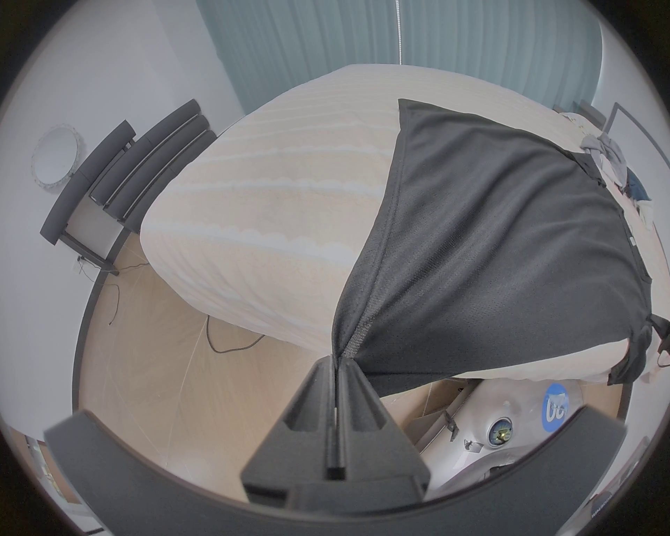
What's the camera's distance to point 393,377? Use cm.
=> 10.3 cm from the camera.
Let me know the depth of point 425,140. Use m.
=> That's 0.189 m.
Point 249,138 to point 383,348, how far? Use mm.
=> Roughly 400 mm.
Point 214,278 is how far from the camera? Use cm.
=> Somewhere near 17.5 cm.
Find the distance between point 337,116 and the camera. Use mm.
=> Depth: 266 mm.
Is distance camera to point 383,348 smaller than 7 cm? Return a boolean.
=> false
